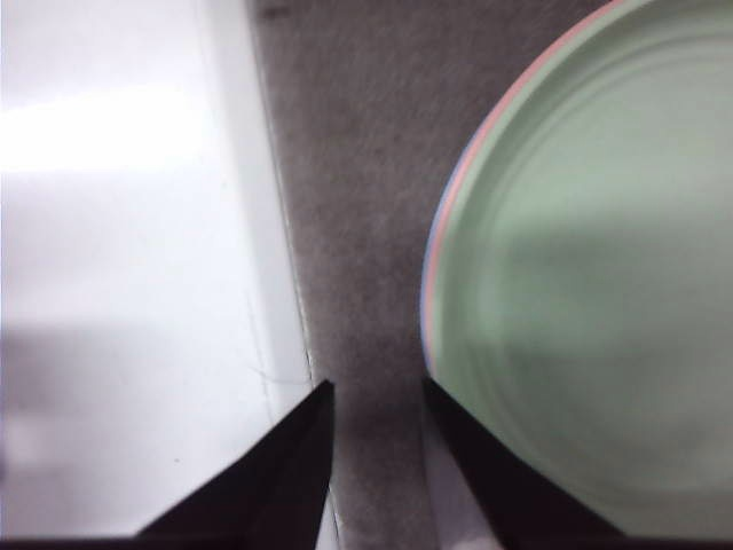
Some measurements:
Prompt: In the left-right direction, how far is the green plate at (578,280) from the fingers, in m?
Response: right by 0.07

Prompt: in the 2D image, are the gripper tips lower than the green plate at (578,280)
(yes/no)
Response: yes

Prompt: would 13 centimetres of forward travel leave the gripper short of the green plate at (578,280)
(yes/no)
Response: no

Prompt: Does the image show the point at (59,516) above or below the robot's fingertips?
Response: below

